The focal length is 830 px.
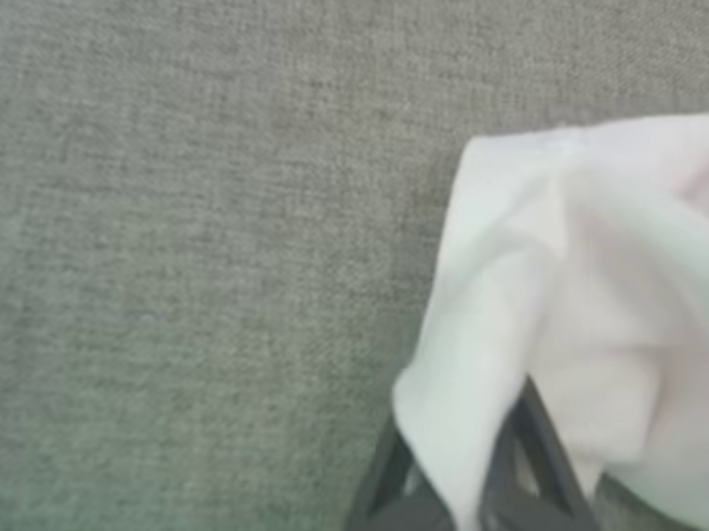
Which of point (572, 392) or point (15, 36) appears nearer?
point (572, 392)

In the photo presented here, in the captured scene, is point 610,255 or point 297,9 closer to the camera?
point 610,255

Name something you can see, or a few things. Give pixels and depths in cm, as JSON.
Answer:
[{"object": "white sleeve", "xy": [584, 324], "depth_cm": 9.9}]

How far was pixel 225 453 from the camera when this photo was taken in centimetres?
10.9

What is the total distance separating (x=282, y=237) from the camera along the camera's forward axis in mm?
121

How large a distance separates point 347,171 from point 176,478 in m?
0.05

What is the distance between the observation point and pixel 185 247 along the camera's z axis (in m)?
0.12

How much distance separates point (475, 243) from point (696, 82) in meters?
0.07

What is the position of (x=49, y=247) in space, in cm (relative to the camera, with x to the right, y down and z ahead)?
(-4.0, -0.3, 11.5)

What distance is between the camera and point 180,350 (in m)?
0.11

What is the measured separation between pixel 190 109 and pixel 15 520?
6.0cm

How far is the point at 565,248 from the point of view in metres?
0.10

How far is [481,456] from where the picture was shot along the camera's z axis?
3.02 inches

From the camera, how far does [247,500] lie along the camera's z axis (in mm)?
107

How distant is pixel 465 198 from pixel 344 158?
1.15 inches

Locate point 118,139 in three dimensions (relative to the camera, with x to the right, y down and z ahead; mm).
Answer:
(-33, -18, 123)

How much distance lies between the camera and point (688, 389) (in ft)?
0.31
